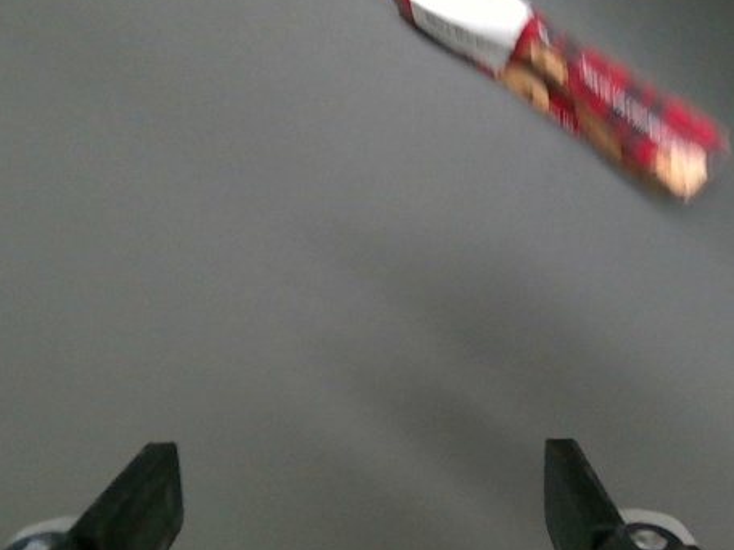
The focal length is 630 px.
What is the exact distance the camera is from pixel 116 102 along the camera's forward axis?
0.521 metres

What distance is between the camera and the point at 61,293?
0.570m

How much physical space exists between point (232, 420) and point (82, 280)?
18.0 cm

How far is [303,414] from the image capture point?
0.542 meters

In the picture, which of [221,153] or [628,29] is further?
[221,153]

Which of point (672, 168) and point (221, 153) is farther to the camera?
point (221, 153)

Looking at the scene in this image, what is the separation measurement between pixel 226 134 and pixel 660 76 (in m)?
0.335

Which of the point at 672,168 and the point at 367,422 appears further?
the point at 367,422

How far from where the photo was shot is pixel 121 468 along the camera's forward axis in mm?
595

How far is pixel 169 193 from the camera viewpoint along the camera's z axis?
52.7cm

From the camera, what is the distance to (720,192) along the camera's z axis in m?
0.435

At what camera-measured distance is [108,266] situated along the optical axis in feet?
1.817

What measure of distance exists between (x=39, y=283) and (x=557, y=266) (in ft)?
1.475

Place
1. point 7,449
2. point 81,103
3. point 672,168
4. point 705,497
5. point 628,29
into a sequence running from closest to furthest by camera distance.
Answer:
point 672,168
point 628,29
point 705,497
point 81,103
point 7,449

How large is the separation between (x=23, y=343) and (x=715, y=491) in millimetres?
605

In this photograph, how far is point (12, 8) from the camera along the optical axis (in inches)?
20.62

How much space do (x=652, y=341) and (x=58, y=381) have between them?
1.693 feet

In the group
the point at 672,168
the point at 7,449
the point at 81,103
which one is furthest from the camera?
the point at 7,449

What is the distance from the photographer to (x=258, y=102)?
0.496 m

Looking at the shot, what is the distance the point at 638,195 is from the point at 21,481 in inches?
24.18

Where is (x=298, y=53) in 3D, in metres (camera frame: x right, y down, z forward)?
(-0.053, -0.173, 0.482)

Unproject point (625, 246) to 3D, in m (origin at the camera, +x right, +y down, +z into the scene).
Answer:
(0.194, -0.021, 0.457)

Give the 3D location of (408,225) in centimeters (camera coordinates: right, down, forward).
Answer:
(3.3, -3.9, 49.0)
